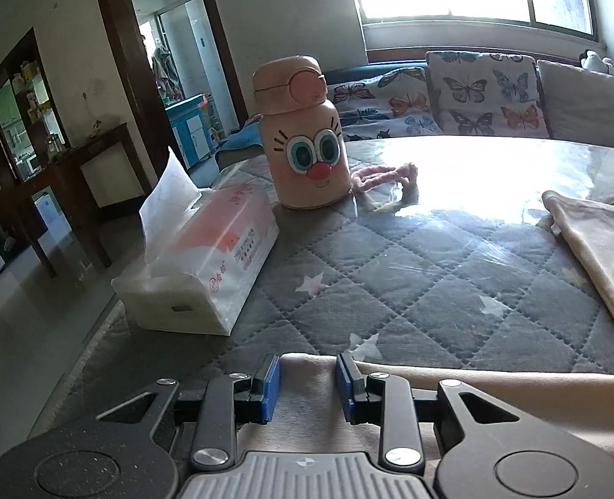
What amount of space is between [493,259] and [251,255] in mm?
184

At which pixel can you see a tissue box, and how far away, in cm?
(212, 260), 19.9 cm

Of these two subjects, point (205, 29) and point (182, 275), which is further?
point (205, 29)

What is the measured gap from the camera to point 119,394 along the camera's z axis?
183 mm

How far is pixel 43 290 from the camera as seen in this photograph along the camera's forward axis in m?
1.991

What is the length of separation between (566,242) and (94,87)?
111.13 inches

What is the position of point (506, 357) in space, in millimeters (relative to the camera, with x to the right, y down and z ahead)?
(111, 57, 151)

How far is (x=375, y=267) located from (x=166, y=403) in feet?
0.613

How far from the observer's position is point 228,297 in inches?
8.26

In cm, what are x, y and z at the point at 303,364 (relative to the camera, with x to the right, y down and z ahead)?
(-0.2, 5.9, 16.2)

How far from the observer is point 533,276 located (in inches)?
7.65

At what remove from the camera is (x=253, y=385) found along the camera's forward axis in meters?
0.105

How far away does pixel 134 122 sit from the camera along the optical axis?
208.2cm

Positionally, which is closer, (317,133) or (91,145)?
(317,133)

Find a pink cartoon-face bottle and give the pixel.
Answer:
(305, 140)

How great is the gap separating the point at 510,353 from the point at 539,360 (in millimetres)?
19

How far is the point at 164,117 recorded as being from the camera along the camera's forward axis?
2277 millimetres

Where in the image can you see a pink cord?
(385,176)

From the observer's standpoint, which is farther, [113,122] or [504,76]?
[113,122]

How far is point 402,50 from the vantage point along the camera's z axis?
5.634 feet
